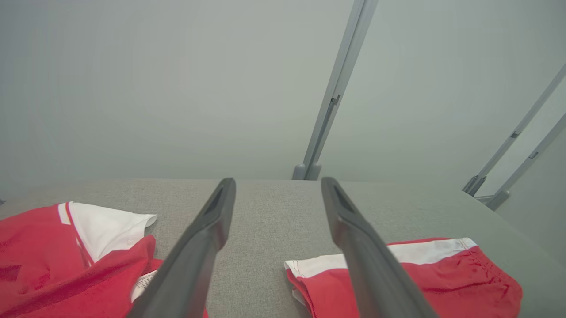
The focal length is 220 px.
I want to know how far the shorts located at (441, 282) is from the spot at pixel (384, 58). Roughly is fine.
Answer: 61 cm
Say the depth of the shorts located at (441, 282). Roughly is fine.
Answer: 28 cm
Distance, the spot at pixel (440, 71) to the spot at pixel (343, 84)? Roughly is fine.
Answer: 36 cm
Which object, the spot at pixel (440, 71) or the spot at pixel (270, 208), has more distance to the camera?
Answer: the spot at pixel (440, 71)
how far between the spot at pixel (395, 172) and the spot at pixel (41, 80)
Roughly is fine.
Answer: 119 cm
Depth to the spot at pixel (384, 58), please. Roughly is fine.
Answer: 67 cm
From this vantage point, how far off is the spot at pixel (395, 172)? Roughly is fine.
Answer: 98 cm
